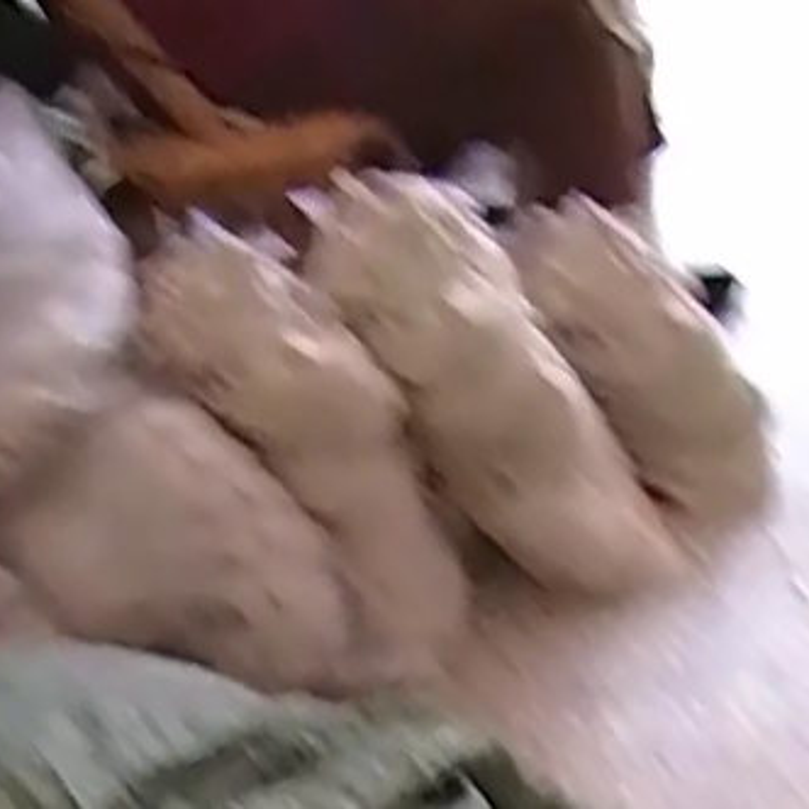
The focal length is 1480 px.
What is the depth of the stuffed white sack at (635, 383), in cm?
143.6
